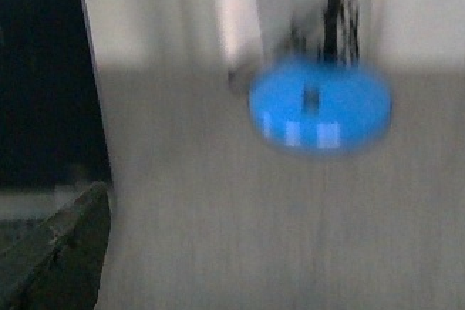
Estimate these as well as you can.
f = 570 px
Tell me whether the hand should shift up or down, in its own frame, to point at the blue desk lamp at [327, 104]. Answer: Down.
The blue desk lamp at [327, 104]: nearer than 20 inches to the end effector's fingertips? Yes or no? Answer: Yes.
